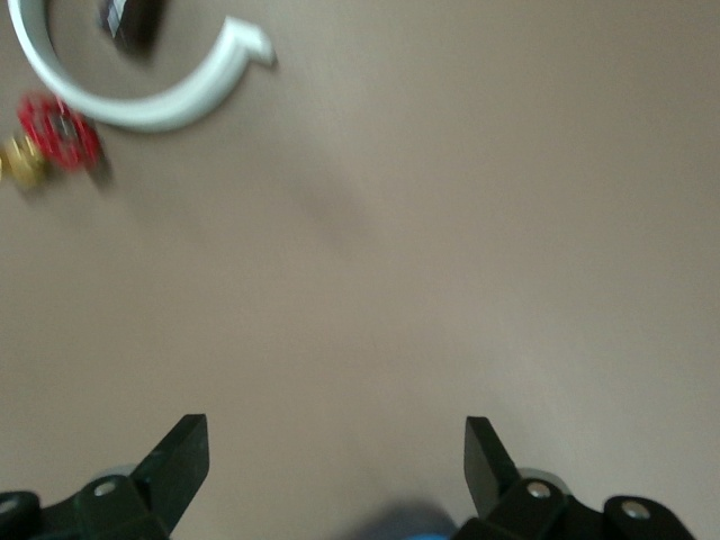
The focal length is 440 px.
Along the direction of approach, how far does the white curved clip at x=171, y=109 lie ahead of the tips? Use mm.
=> 154 mm more.
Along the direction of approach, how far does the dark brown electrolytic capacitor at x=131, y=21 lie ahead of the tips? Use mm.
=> 153 mm more.
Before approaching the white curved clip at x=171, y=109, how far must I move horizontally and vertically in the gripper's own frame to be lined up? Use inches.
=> Shift 4.9 in left and 6.5 in up.
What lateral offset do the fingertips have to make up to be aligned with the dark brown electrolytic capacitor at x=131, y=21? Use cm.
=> 15.0 cm left, more or less.
